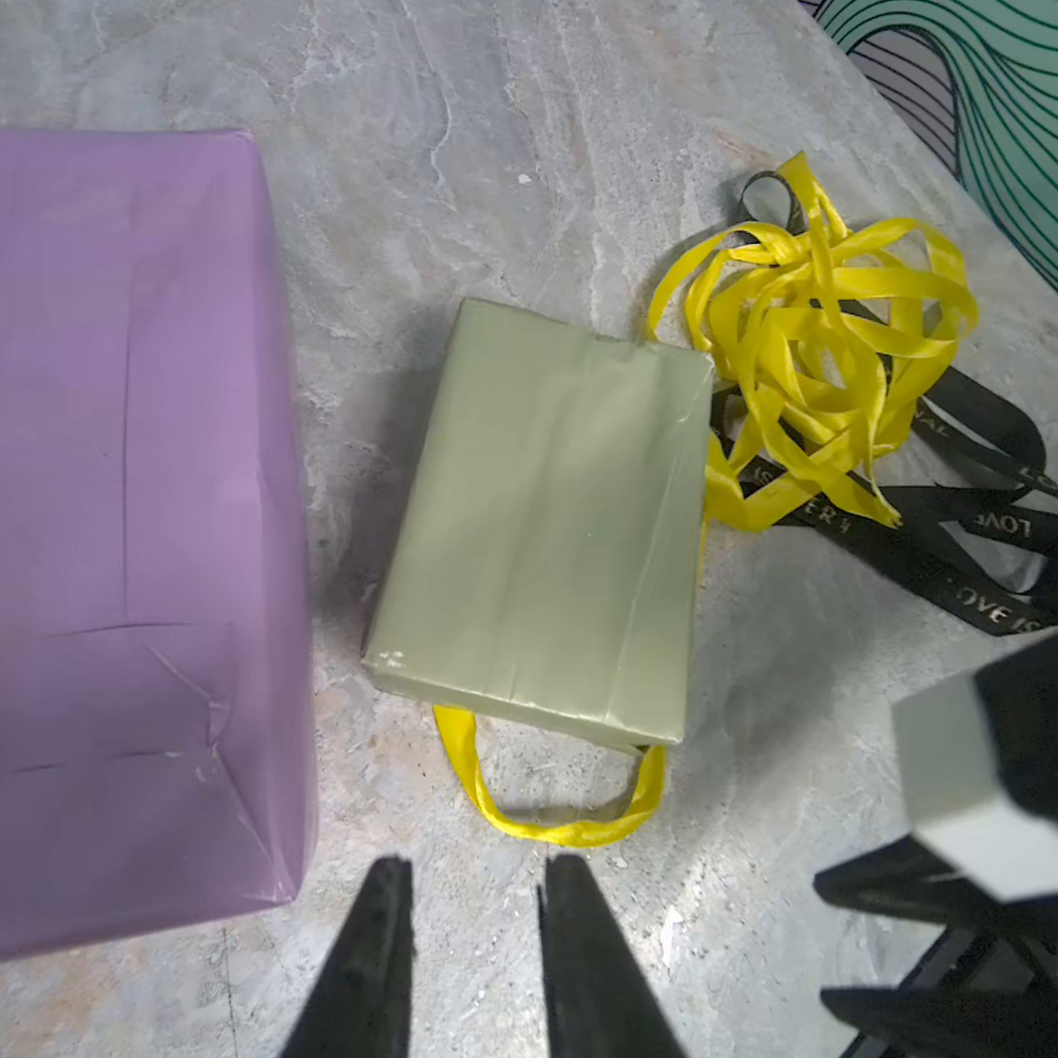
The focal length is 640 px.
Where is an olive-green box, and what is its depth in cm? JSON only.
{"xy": [541, 584], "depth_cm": 27.4}
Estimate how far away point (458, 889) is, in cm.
28.3
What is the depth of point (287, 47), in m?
0.418
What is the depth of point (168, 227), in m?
0.212
